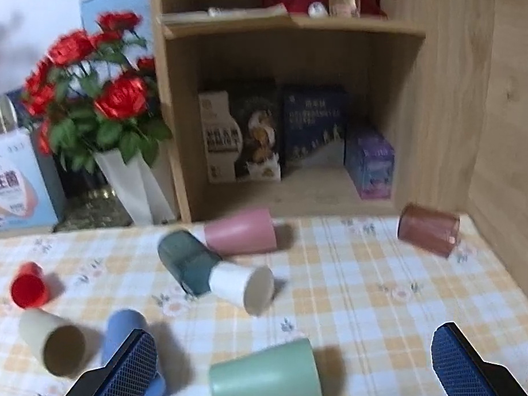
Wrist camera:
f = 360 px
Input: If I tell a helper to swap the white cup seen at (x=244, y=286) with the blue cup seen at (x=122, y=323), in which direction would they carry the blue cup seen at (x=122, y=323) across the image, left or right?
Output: Right
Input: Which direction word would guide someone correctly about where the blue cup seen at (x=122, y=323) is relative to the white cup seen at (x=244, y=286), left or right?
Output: Left
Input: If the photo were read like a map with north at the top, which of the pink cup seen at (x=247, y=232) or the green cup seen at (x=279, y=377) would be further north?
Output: The pink cup
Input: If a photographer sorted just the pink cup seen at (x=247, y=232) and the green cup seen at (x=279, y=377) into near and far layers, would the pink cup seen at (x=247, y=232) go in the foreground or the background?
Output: The background
